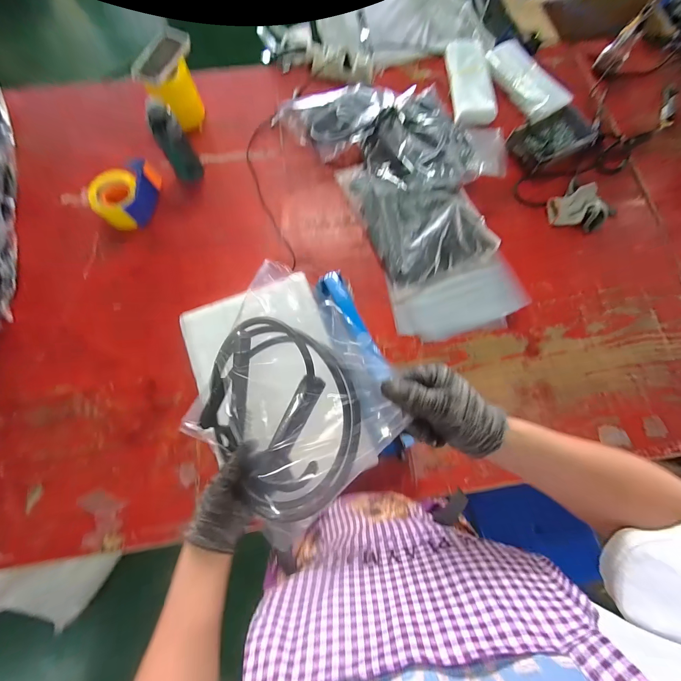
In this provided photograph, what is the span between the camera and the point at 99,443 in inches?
24.85

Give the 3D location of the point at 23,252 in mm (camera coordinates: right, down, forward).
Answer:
(-793, -219, 749)

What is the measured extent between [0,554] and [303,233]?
89.5cm

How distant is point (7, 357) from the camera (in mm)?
651

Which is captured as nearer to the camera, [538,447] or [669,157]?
[538,447]

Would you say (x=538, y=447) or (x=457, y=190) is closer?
(x=538, y=447)

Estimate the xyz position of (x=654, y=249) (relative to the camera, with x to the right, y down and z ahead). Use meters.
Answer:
(0.768, -0.222, 0.733)

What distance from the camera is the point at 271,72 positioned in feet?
3.02

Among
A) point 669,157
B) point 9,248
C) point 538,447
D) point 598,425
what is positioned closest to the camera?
point 538,447

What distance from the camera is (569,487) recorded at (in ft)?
0.96

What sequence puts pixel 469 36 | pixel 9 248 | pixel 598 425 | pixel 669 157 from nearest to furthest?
pixel 598 425 < pixel 9 248 < pixel 669 157 < pixel 469 36

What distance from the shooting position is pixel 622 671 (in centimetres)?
17.1

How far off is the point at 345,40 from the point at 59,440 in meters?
1.35

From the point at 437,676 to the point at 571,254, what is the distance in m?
0.87

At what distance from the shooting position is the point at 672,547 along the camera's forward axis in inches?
9.51

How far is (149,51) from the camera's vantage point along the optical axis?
0.76 m

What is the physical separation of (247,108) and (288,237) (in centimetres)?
46.2

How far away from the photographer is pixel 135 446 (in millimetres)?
618

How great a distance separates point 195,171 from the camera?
2.584 ft

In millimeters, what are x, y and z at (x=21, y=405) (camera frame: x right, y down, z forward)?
(-690, 139, 648)

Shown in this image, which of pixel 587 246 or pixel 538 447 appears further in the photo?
pixel 587 246

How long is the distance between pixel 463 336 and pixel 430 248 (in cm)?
22.0

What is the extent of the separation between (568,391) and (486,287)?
0.957 ft
